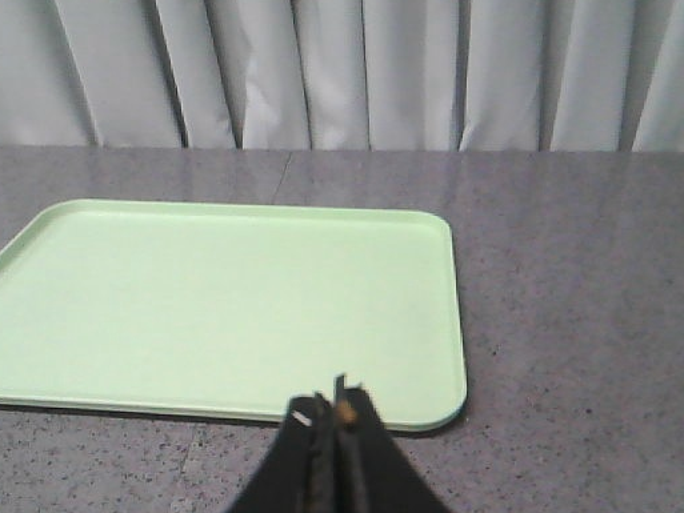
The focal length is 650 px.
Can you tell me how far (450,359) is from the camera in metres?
0.44

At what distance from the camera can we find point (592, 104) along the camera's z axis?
2.394ft

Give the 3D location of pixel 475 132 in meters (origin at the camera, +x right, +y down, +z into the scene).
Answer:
(0.151, -0.140, 0.754)

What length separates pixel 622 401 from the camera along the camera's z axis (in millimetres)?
413

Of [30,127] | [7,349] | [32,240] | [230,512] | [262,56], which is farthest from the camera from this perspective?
[30,127]

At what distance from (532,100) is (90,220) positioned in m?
0.48

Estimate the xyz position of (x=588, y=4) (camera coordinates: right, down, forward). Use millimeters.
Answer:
(245, -251, 673)

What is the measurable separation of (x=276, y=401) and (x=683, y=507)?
0.23 m

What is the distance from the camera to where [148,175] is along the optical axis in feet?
2.34

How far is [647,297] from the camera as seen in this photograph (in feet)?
1.67

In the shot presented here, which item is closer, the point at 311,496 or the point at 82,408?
the point at 311,496

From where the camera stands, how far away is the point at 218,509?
34.5 cm

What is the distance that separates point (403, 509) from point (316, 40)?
0.70 m

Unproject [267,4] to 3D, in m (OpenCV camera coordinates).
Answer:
(-0.078, -0.264, 0.692)

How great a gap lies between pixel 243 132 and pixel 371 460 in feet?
2.39

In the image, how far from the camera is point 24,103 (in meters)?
0.77

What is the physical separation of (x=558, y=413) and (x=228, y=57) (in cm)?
52.9

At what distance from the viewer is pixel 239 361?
1.445 feet

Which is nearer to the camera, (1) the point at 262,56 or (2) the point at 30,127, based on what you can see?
(1) the point at 262,56

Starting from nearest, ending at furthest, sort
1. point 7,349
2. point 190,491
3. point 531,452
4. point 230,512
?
point 230,512 < point 190,491 < point 531,452 < point 7,349

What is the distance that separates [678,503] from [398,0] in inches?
20.72

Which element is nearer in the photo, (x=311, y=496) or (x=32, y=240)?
(x=311, y=496)

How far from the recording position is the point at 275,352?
449mm
